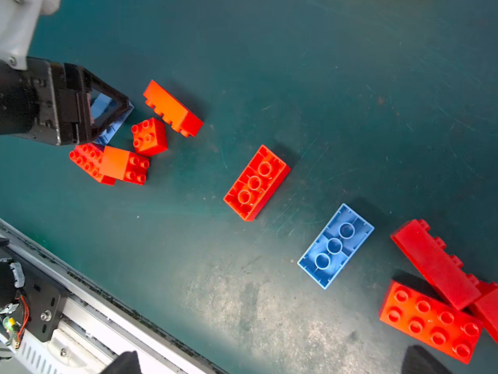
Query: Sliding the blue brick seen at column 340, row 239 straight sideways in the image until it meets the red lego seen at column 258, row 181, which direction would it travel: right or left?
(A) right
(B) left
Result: (B)
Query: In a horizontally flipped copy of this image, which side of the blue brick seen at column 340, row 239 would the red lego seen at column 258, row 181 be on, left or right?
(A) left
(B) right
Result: (B)
